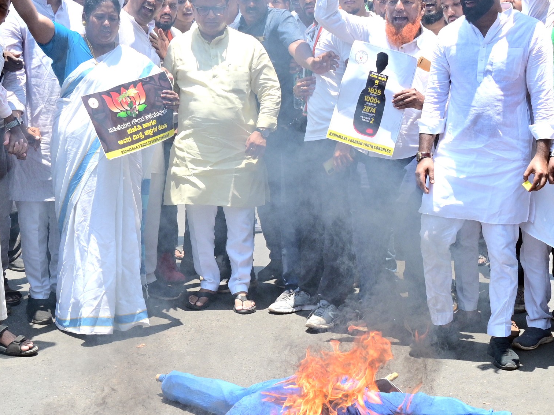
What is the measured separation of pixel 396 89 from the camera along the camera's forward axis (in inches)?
244

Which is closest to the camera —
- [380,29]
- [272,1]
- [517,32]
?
[517,32]

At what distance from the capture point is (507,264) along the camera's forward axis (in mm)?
5398

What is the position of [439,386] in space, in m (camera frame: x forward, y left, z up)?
(4.94, -0.88, -0.97)

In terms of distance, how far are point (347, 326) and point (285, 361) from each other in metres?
0.82

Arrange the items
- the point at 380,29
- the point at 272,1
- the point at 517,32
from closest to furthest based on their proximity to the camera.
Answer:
the point at 517,32 < the point at 380,29 < the point at 272,1

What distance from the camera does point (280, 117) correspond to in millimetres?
7114

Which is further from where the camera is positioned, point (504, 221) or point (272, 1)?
point (272, 1)

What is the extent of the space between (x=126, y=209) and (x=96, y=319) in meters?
0.74

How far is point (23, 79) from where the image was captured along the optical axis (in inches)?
255

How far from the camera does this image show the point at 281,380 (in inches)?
157

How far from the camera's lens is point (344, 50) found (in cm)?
672

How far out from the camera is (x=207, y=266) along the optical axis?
672cm

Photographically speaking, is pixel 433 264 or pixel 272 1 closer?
pixel 433 264

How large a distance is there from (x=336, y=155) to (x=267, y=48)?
1.29 m

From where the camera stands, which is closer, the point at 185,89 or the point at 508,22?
the point at 508,22

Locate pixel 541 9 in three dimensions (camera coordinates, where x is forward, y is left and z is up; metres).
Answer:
(5.69, -1.66, 1.24)

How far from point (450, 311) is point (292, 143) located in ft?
6.57

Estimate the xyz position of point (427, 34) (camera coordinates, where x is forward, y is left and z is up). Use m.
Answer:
(6.27, -1.04, 1.19)

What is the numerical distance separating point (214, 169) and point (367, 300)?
1.41 metres

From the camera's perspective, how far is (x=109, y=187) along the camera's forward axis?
232 inches

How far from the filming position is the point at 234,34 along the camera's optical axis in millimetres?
6575

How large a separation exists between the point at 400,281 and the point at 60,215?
249 cm
